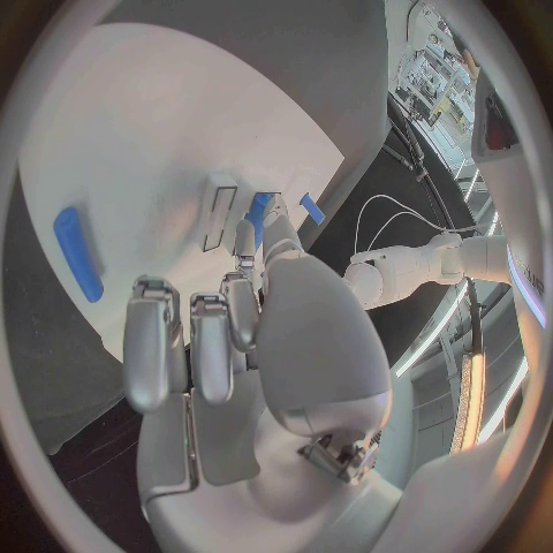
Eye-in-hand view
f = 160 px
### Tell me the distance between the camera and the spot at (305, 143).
0.143 metres

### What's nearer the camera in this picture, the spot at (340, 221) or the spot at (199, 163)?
The spot at (199, 163)

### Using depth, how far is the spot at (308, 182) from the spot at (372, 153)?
0.412 metres

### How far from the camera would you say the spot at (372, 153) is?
0.400 metres

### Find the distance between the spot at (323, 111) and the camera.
0.123 metres

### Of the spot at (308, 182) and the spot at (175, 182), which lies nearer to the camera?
The spot at (175, 182)

